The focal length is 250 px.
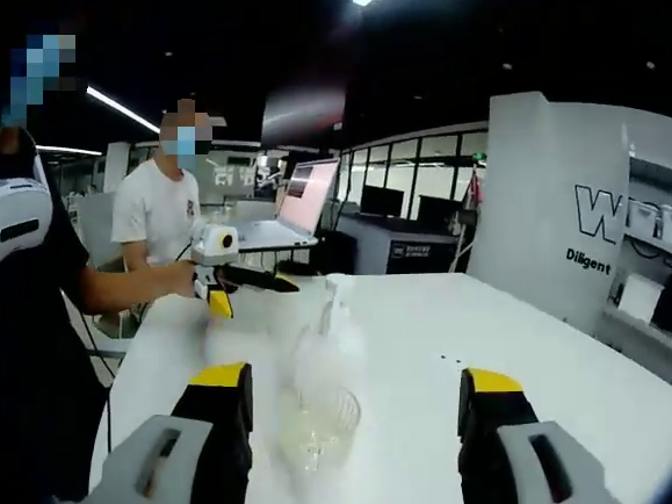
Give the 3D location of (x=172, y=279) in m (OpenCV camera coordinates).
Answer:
(-0.293, 0.047, 0.367)

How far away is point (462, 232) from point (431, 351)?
7.870 ft

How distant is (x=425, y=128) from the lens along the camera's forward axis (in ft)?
10.67

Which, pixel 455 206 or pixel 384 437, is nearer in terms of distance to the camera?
pixel 384 437

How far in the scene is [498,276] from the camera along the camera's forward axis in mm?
2213

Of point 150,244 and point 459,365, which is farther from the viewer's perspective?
point 150,244

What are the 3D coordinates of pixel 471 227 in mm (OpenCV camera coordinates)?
(1528, -290, 2462)

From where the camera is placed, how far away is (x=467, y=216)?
2403 millimetres

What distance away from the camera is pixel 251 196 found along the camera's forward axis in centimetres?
448.9

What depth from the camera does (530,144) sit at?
1.76 metres

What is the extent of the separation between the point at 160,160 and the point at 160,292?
0.53m

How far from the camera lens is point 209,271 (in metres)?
0.36

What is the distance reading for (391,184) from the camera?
4363 mm

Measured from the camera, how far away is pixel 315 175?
72.6 centimetres

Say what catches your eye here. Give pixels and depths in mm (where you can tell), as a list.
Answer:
- laptop (306, 201): 725 mm
- cup (322, 424)
- bystander (167, 218): 686 mm

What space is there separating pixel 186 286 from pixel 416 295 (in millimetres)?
610

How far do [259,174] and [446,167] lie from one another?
3.31 metres

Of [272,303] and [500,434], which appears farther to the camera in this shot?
[272,303]
